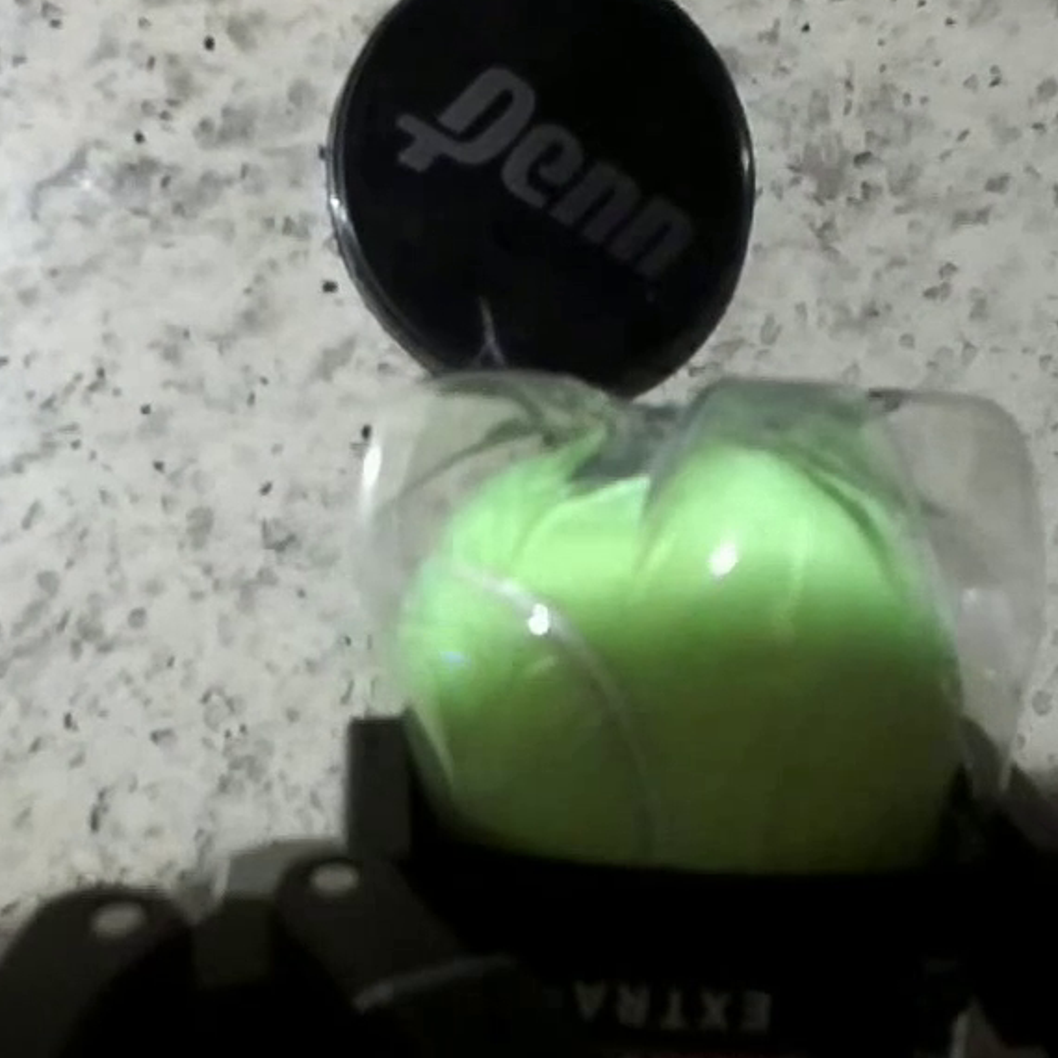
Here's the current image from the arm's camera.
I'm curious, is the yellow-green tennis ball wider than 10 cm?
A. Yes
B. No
B
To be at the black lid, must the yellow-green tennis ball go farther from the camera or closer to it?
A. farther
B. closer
A
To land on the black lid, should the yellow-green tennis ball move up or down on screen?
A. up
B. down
A
